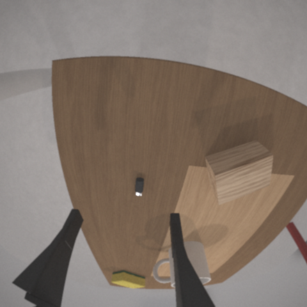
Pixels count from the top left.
extra depth of the sponge at <128, 279> over the mug at <195, 259>: 4 in
the spot at <10, 124> camera range: 37 in
the plug at <139, 186> camera distance: 8 in
nearer to lens (the spot at <82, 80> / the spot at <57, 149>): The spot at <82, 80>
shallower of the block at <239, 170> and the spot at <203, 138>: The block at <239, 170>
range the mug at <195, 259> to the spot at <203, 138>: 9 in
estimated 3D distance, the plug at <139, 186> to the sponge at <128, 279>: 14 in
